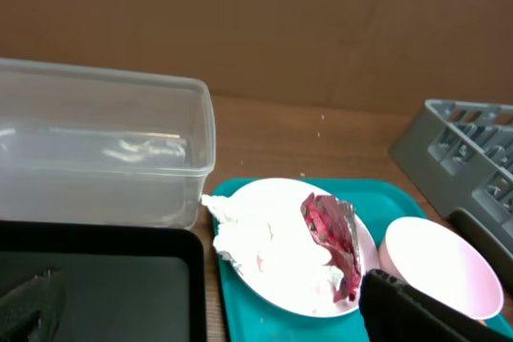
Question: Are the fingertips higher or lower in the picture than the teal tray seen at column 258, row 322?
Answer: higher

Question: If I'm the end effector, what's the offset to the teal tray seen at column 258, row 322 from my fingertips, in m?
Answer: 0.04 right / 0.19 down / 0.13 forward

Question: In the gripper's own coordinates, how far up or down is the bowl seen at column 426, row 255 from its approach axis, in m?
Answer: 0.18 down

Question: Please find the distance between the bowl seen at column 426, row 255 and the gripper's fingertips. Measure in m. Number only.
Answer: 0.38

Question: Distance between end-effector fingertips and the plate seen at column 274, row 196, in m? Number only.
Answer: 0.33

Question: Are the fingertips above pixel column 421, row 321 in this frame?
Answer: yes

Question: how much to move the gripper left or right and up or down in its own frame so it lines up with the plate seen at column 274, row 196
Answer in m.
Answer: 0.08 right / 0.14 down

